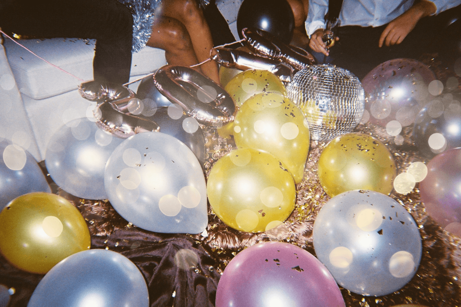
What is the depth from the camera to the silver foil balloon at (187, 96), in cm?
93.9
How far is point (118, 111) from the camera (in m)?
0.867
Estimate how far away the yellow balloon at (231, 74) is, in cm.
148.1
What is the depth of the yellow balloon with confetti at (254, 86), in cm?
111.8
